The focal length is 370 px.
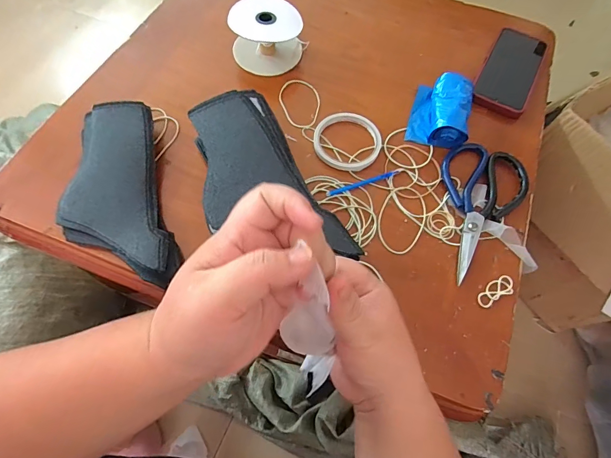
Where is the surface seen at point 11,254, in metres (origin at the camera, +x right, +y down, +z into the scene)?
(-0.474, 0.041, 0.610)

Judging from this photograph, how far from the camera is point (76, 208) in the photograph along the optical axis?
1.352ft

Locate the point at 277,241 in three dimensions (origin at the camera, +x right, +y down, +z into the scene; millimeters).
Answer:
(-16, 7, 214)

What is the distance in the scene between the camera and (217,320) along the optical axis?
7.23 inches

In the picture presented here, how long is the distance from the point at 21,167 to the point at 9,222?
0.068 metres

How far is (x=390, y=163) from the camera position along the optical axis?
478 mm

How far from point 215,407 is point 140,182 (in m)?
0.468

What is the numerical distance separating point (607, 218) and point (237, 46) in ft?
1.988

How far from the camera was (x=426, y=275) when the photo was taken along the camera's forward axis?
408 mm

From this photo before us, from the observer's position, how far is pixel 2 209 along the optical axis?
1.402 feet

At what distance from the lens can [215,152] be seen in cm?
39.1

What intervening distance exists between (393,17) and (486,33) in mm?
152

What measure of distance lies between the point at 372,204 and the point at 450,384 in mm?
215

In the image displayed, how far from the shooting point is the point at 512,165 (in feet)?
1.543

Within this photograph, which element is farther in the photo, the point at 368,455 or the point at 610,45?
the point at 610,45

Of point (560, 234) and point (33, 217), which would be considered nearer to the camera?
point (33, 217)

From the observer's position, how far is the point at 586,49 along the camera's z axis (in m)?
1.256

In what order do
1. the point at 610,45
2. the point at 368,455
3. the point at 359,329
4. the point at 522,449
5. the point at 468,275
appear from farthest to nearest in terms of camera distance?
1. the point at 610,45
2. the point at 522,449
3. the point at 468,275
4. the point at 368,455
5. the point at 359,329

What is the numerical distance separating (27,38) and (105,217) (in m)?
1.147

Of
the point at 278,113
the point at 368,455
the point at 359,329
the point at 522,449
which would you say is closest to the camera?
the point at 359,329

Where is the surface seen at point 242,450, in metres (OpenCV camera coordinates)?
(-0.119, 0.422, 0.701)

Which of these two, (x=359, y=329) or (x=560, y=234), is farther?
(x=560, y=234)

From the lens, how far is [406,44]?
0.558m
